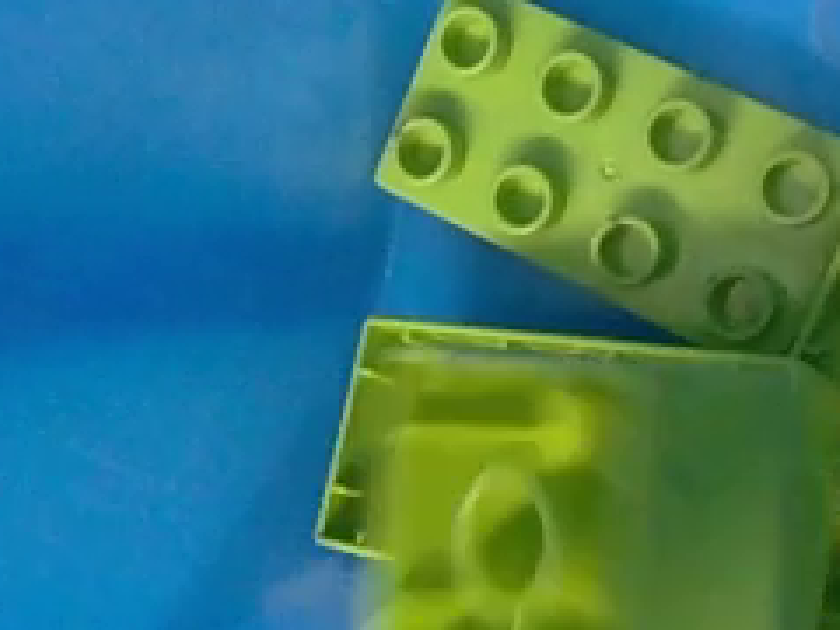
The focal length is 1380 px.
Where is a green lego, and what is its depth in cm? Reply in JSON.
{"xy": [568, 145], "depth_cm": 18.4}
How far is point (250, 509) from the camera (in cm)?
19.0
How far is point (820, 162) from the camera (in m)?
0.168
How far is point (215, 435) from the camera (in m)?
0.179
